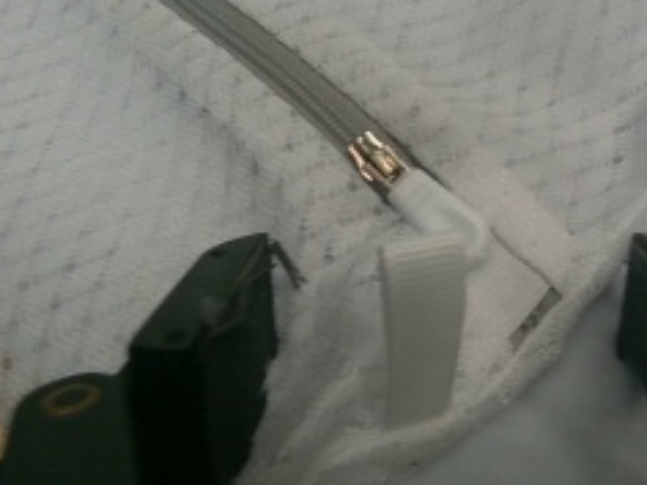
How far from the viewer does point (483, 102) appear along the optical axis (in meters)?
0.11

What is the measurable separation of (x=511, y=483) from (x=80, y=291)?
0.08 metres

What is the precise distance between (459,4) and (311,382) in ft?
0.26

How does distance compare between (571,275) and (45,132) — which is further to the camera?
(45,132)

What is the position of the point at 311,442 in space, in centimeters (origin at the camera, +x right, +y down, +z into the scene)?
(-0.2, 3.2, 9.6)

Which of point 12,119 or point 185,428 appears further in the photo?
point 12,119

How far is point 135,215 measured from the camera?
0.385 feet

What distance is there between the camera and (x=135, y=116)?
4.94 inches

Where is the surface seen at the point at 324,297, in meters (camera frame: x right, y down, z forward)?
(0.001, 0.009, 0.102)

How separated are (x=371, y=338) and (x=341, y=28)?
0.06 metres

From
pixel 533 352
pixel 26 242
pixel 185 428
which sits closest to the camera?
pixel 185 428

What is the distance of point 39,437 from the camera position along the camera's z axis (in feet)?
0.21

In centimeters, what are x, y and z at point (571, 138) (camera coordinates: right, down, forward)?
(4.6, -1.9, 10.7)

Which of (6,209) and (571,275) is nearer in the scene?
(571,275)

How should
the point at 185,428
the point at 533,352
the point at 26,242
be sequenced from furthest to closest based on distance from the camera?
the point at 26,242
the point at 533,352
the point at 185,428

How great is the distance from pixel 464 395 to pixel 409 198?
0.03 m

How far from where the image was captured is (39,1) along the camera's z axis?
0.13 m

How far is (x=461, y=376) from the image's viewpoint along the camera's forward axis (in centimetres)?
9.5

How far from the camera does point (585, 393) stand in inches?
3.65

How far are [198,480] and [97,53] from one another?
0.09 metres

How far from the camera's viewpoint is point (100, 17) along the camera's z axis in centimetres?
12.8

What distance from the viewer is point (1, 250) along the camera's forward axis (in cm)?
11.5
